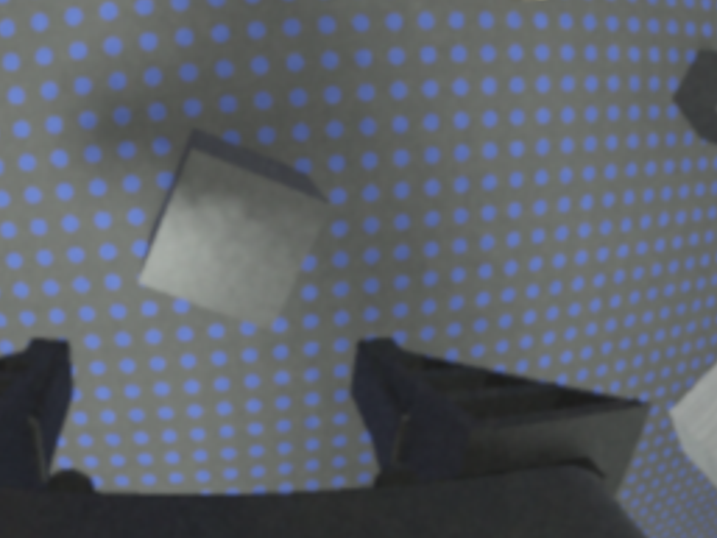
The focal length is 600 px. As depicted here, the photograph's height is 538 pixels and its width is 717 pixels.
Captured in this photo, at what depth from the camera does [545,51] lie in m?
0.237

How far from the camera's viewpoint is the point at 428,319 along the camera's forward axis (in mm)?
267

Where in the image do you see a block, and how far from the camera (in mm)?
(232, 229), 181 mm

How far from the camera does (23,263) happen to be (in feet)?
0.696

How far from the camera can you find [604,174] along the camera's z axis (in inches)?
10.45

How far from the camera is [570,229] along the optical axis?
27.1cm

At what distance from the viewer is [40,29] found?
0.597ft

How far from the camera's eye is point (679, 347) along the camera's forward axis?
32.2 cm

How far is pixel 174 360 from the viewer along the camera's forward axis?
0.802 feet
